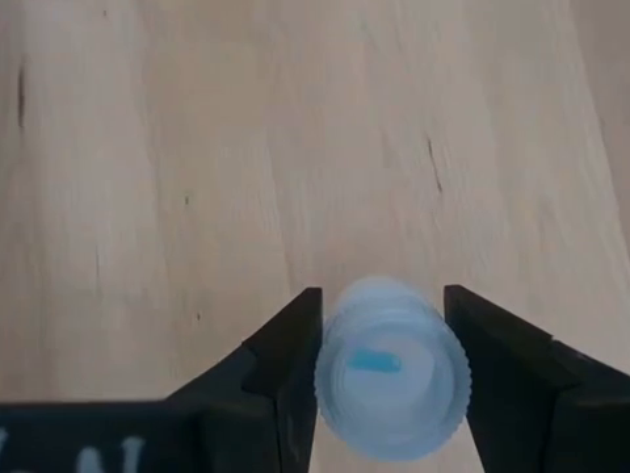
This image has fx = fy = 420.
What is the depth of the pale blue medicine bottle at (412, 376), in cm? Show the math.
True size ≈ 3.0 cm
Edges: (320, 354), (470, 390)
Size in pixels = sqrt((470 - 320)^2 + (390 - 354)^2) = 154 px
Distance from the camera = focal length * true size / size in pixels = 420 * 3.0 / 154 = 8.2 cm
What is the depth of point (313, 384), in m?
0.083
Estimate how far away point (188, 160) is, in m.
0.173
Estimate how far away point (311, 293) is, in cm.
9.9
